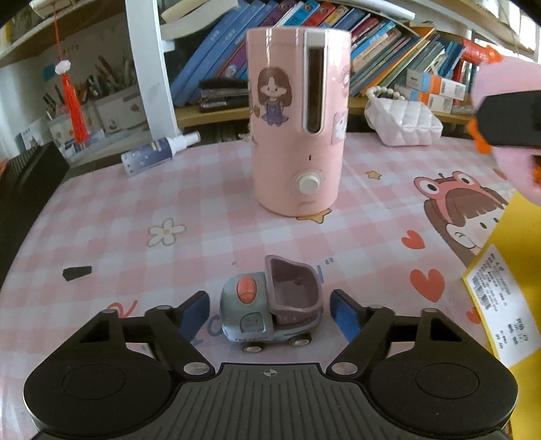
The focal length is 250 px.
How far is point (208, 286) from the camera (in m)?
0.18
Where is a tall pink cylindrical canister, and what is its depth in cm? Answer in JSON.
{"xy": [297, 67], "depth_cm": 13.9}
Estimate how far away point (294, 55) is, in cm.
13.3
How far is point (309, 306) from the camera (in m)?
0.12
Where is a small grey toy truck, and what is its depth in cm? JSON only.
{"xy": [279, 306], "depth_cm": 11.6}
